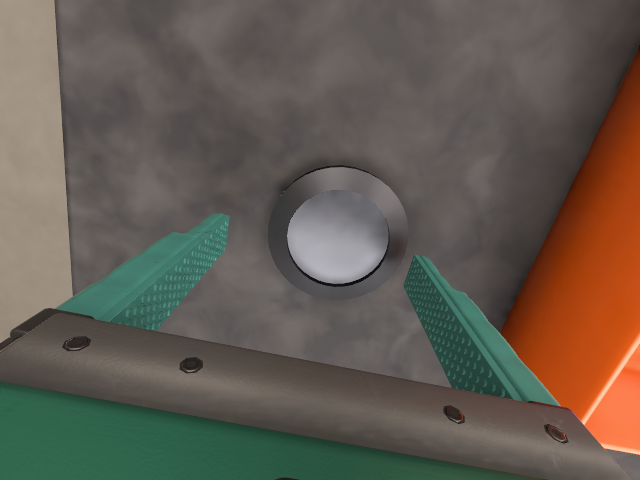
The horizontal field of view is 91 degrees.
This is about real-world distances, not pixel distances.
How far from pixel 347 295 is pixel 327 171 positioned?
0.307ft

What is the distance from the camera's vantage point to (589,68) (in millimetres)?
196

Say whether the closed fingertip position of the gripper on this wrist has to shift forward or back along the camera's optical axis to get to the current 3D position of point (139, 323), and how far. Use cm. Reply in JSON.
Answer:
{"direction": "back", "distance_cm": 9.9}

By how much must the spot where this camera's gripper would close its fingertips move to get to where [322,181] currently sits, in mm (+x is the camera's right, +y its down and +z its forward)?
(2, -46, 1)

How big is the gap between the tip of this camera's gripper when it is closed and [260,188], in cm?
6.3

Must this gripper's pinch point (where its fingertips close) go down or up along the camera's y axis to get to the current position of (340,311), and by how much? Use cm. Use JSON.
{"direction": "down", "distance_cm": 5.1}

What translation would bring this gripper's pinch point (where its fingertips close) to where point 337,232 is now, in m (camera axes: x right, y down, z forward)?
(0.013, -0.013, 0.016)

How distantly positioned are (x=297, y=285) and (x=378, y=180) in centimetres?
9.6

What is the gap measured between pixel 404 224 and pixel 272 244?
0.094 meters

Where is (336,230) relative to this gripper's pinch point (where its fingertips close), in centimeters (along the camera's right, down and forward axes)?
(1.2, -1.4, 1.5)

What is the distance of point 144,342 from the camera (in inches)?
2.78

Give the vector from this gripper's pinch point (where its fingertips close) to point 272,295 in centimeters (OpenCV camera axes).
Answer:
(-3.8, 3.7, 4.7)

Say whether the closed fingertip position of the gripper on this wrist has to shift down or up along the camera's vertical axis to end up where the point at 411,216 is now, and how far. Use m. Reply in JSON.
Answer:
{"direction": "up", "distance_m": 0.025}

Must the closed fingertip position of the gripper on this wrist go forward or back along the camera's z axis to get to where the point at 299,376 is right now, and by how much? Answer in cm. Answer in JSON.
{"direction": "back", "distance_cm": 13.7}

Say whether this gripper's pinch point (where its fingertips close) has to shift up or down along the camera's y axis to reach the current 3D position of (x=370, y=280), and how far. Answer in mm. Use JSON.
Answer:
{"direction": "down", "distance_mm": 22}

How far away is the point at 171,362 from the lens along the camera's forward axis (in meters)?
0.067

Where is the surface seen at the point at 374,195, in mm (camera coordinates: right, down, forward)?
(36, -30, 211)

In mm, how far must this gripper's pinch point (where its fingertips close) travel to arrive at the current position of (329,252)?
22

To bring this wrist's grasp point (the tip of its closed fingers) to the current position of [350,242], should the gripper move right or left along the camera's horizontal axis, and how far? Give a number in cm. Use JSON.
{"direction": "right", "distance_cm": 2.2}

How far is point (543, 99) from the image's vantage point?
0.664 feet
